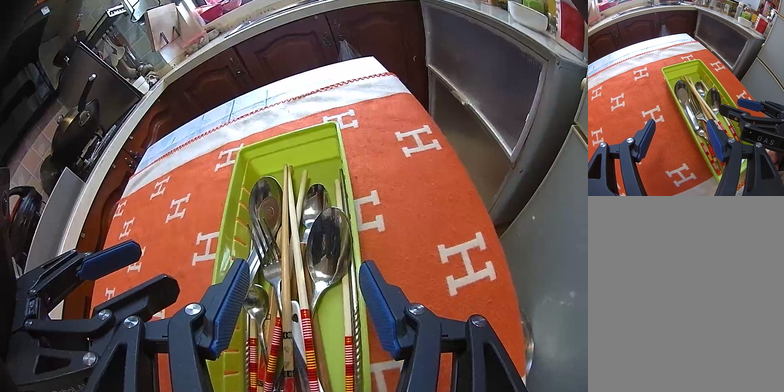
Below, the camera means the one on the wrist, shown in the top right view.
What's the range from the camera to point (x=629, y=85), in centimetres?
approx. 25.9cm
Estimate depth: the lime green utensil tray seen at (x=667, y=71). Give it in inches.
approx. 10.0in
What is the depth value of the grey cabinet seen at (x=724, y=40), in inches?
approx. 24.8in
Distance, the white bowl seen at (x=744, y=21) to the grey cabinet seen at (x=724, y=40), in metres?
approx. 0.235m
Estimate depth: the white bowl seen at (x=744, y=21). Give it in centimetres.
approx. 43.1cm
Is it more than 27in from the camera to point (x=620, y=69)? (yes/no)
no
